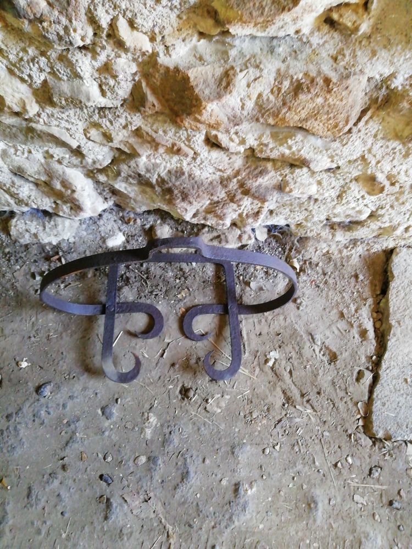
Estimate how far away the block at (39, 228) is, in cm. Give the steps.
Edges: (8, 227), (75, 232)
True size ≈ 17.2 cm
Size in pixels = √((75 − 8)² + (232 − 227)²) = 67 px
Focal length ≈ 410 px
Distance from the camera = focal length × true size / size in pixels = 410 × 17.2 / 67 = 105.3 cm
